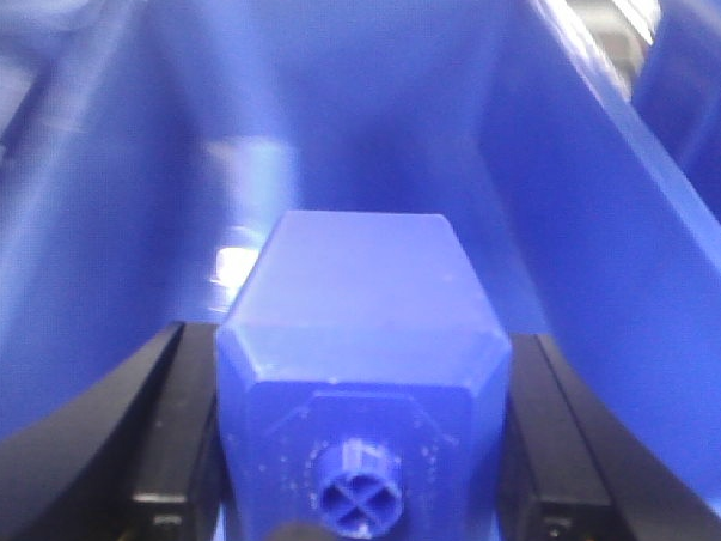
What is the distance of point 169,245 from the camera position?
0.470 m

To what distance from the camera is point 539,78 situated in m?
0.419

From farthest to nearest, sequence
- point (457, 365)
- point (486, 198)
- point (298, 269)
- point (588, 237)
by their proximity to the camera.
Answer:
point (486, 198) → point (588, 237) → point (298, 269) → point (457, 365)

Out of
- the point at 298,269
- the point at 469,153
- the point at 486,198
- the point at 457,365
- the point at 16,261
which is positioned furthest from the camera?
the point at 469,153

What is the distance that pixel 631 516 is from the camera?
0.230 ft

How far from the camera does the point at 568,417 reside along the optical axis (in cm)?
9.1

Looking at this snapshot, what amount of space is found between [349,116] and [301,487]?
51.0 cm

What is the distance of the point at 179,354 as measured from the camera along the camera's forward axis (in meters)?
0.106

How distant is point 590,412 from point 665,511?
0.022m

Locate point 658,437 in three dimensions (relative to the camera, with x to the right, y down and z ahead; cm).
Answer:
(15.1, 8.5, 31.2)

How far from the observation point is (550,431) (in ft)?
0.290

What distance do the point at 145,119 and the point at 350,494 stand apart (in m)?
0.454

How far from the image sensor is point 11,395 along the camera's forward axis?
0.265 meters

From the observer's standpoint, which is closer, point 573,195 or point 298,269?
point 298,269

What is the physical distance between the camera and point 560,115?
39.2 cm

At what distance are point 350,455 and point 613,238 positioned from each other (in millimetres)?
300

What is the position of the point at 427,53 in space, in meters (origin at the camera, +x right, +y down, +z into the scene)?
(0.060, -0.195, 0.525)

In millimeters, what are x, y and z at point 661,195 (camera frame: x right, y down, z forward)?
(151, -38, 301)

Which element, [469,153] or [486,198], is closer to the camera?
[486,198]

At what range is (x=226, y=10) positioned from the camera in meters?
0.472

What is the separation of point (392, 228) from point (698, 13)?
427 mm

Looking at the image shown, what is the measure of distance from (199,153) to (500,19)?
29.1cm

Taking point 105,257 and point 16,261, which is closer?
point 16,261
